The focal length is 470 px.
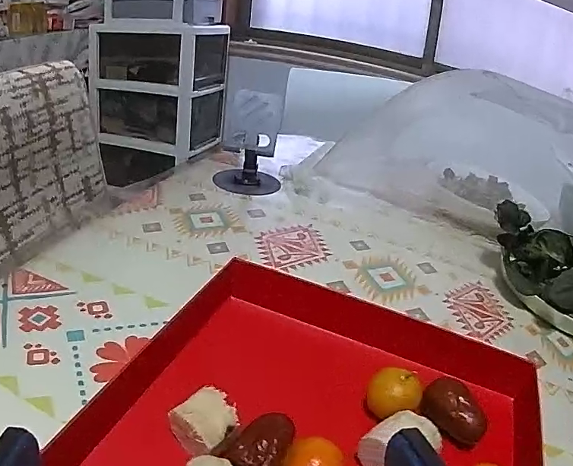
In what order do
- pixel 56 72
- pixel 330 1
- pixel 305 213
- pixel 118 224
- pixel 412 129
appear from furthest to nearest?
pixel 330 1 → pixel 56 72 → pixel 412 129 → pixel 305 213 → pixel 118 224

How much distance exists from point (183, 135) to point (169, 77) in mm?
199

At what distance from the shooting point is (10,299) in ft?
1.004

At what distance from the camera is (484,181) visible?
0.562 meters

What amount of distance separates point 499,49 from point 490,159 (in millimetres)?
1132

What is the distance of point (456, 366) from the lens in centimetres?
30.3

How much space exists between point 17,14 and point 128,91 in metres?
0.468

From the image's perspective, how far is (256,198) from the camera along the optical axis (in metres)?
0.533

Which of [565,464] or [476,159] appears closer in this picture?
[565,464]

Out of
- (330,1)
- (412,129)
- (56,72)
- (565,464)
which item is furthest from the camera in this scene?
(330,1)

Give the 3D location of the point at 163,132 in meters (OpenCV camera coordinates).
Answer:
(-0.396, -0.340, 1.492)

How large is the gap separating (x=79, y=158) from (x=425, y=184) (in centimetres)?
50.7

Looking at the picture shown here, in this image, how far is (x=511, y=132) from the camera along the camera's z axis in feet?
1.875

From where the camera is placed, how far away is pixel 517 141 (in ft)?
1.877

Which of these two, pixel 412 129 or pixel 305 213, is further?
pixel 412 129

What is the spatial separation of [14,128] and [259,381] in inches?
19.25

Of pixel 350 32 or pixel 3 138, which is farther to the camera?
pixel 350 32

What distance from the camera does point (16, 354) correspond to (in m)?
0.258

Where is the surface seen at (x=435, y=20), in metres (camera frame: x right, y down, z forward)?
(0.532, -0.739, 1.446)

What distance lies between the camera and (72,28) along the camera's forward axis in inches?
53.28

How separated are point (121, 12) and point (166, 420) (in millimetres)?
1499

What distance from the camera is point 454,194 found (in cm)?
55.1

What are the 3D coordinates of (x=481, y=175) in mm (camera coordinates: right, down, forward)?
(252, -79, 565)
